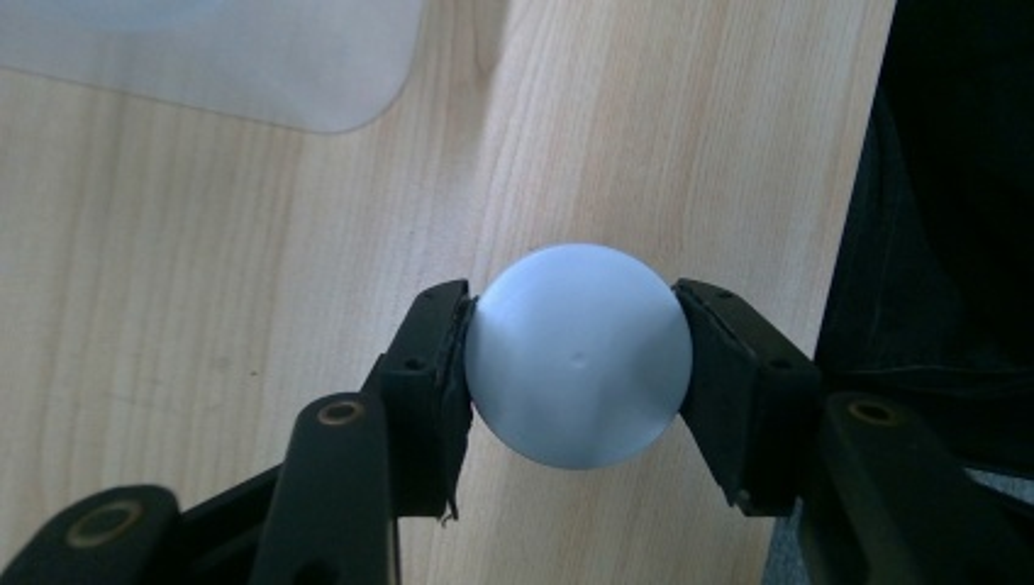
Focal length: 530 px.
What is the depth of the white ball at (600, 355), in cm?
9.0
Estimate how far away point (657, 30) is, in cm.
17.2
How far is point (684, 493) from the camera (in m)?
0.177
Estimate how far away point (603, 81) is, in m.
0.173
